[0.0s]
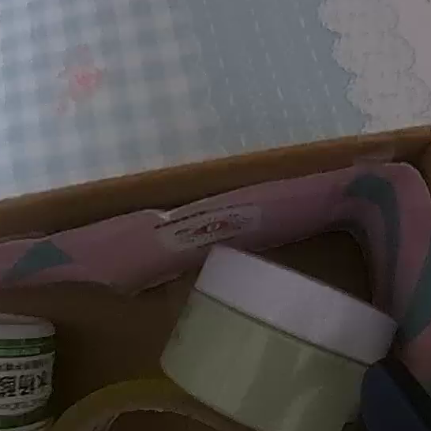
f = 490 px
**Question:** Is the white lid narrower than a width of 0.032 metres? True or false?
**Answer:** true

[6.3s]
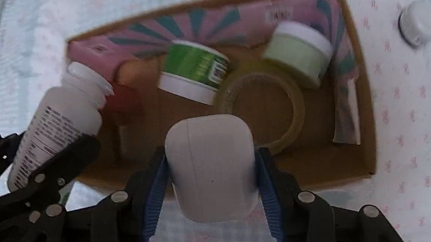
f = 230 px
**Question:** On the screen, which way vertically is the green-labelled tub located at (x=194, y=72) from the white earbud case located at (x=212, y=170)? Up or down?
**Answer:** up

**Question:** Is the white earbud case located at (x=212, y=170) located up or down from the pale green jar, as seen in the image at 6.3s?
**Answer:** down

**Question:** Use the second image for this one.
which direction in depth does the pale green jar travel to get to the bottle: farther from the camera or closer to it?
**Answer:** closer

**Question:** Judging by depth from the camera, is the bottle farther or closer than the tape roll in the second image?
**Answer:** closer

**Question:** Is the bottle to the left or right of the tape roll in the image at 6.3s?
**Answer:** left

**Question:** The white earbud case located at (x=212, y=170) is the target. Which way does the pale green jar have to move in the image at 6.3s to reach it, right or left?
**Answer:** left

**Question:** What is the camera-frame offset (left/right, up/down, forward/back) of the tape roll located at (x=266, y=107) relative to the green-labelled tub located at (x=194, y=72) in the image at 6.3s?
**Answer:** right 0.077 metres, down 0.036 metres, forward 0.028 metres

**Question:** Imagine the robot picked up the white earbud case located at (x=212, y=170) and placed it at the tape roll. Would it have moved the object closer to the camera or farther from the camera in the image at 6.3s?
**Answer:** farther

